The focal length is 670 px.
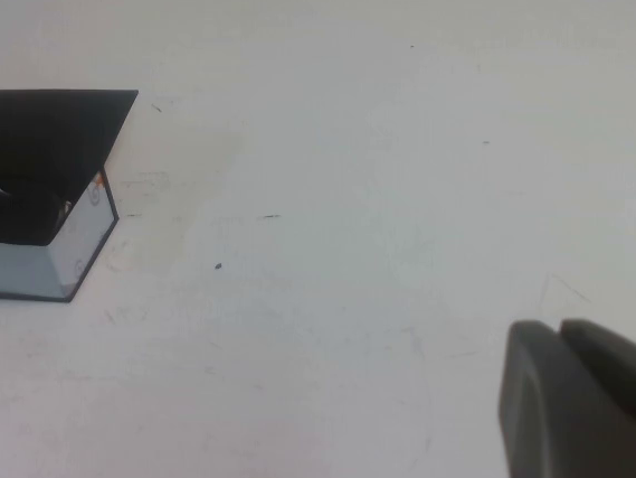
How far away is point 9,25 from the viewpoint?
605 millimetres

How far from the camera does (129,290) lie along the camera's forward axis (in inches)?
13.15

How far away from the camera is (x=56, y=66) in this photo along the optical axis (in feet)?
1.755

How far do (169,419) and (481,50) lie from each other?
1.265ft

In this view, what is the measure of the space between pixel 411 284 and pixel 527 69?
0.251 meters

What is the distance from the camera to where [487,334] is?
1.001 feet

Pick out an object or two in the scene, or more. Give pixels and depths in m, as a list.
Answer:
- case (81,236): 0.337 m

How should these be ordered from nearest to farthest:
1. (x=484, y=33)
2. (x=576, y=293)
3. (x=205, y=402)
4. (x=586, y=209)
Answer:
(x=205, y=402) < (x=576, y=293) < (x=586, y=209) < (x=484, y=33)

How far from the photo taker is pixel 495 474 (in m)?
0.252

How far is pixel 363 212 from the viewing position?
0.377m

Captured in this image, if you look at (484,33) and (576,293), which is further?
(484,33)

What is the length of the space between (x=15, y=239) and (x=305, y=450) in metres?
0.168

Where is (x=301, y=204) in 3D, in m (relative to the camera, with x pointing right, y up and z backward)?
(-0.010, 0.020, -0.384)

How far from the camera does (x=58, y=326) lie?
0.316 m

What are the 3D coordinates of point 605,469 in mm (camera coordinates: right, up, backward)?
(30, -24, -72)

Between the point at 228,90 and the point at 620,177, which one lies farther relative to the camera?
the point at 228,90

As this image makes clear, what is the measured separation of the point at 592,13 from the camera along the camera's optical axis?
578 mm

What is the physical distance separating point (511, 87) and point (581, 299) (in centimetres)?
21.1
